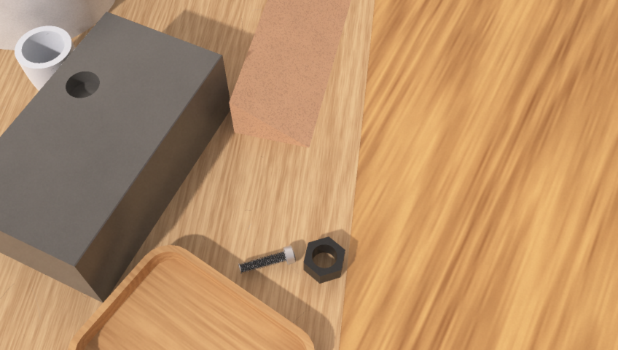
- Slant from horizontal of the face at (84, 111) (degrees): 0 degrees
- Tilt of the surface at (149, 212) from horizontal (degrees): 90 degrees
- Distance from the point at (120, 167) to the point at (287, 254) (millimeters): 92 mm
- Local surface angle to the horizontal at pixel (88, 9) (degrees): 83 degrees
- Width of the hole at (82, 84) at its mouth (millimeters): 17 mm
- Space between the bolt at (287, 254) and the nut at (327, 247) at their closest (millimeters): 4 mm
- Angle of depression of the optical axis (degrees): 60 degrees
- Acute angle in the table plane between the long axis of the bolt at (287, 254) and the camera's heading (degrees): 73 degrees
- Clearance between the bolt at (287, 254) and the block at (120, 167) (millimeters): 52 mm
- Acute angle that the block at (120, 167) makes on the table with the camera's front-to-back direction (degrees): 25 degrees
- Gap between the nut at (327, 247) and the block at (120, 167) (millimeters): 80 mm
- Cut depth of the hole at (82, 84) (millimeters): 9 mm
